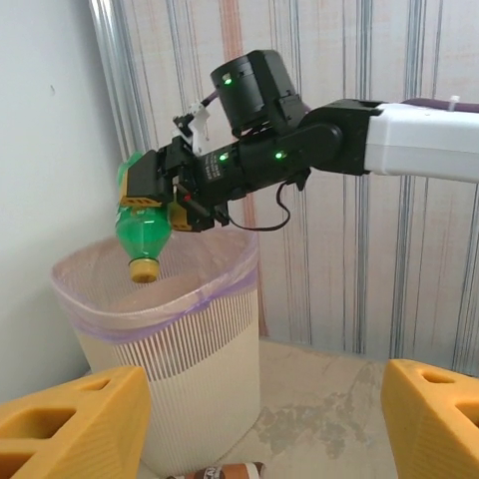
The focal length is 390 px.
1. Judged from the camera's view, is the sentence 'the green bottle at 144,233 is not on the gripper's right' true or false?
true
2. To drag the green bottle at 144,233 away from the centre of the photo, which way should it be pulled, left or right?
left
